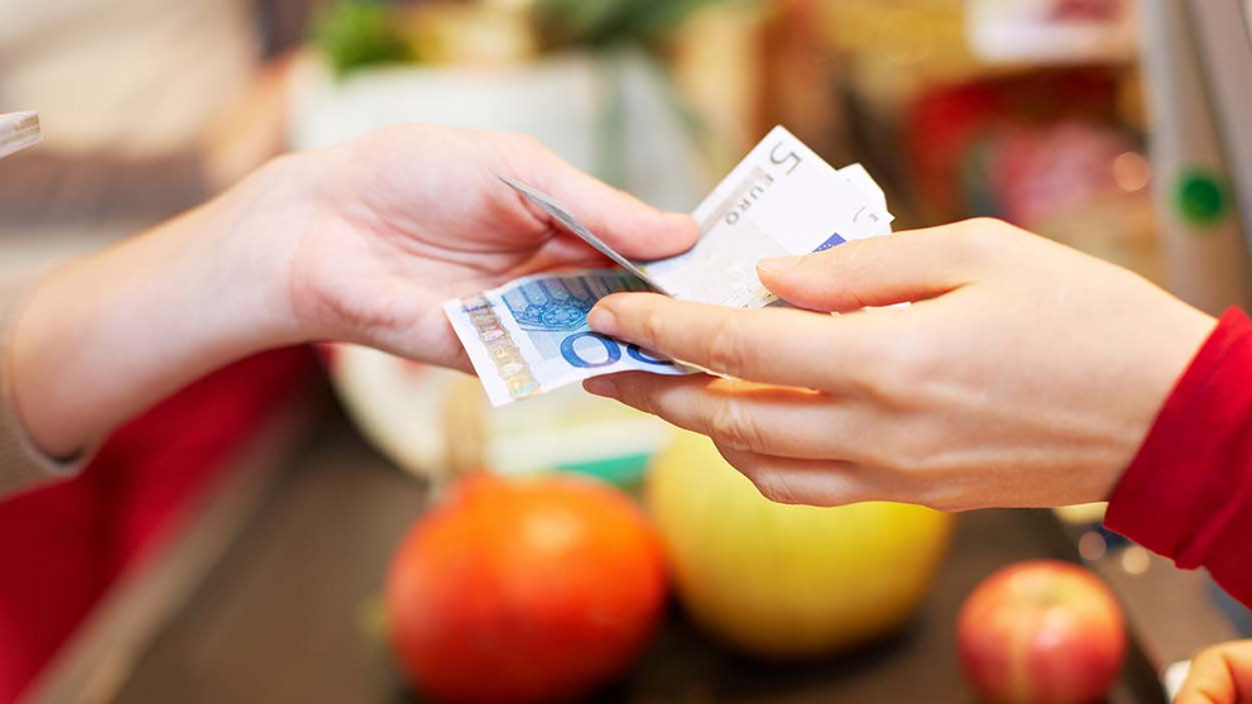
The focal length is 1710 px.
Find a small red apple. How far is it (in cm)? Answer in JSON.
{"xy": [1040, 641], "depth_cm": 76.1}
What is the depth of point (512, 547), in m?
0.84
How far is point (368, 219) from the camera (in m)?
0.76
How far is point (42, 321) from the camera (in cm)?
79.9
